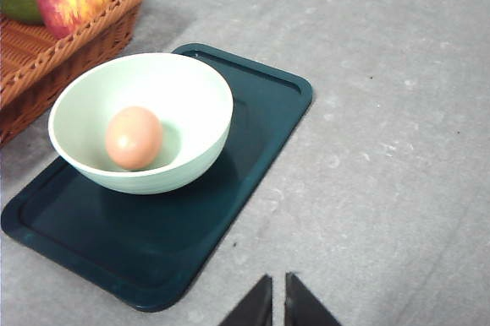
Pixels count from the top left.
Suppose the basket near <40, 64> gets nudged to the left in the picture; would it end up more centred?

No.

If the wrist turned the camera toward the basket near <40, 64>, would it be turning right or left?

Left.

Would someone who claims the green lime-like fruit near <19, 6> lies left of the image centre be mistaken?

No.

